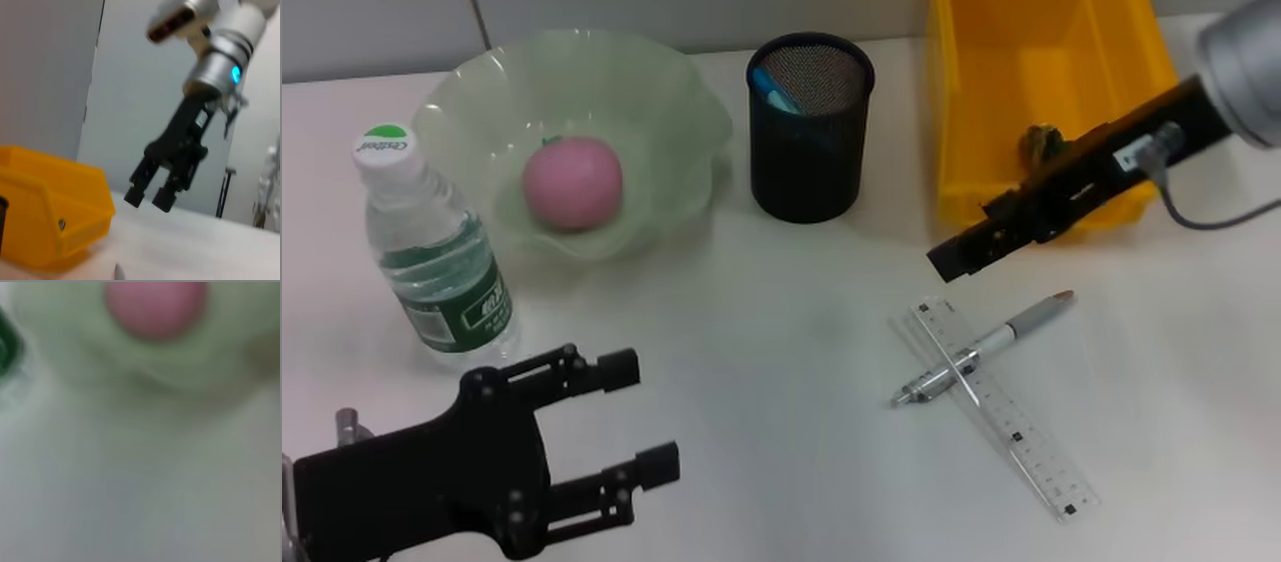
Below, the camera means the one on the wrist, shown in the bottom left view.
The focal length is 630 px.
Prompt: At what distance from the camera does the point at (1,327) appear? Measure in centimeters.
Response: 38.7 cm

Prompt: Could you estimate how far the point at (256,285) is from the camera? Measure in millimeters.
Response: 429 mm

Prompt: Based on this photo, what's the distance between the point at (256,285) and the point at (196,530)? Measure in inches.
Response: 6.9 in

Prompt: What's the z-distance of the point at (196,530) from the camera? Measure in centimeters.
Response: 35.5 cm

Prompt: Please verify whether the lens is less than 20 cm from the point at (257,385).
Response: Nope

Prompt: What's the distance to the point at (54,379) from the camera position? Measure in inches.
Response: 17.3 in

